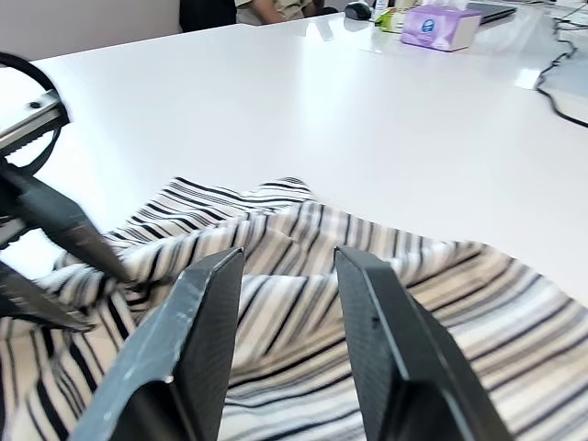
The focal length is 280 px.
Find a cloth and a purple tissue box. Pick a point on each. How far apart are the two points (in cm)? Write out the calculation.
Cloth: pixel (519, 331), depth ≈ 15.8 cm
Purple tissue box: pixel (439, 28), depth ≈ 58.2 cm
Offset in the image plane ≈ 52.1 cm
Depth offset = 58.2 − 15.8 = 42.4 cm
Distance = √(offset in the image plane² + depth offset²) = √(52.1² + 42.4²) = 67.2 cm
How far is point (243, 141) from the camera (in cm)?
32.8
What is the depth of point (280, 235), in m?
0.198
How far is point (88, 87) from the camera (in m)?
0.449
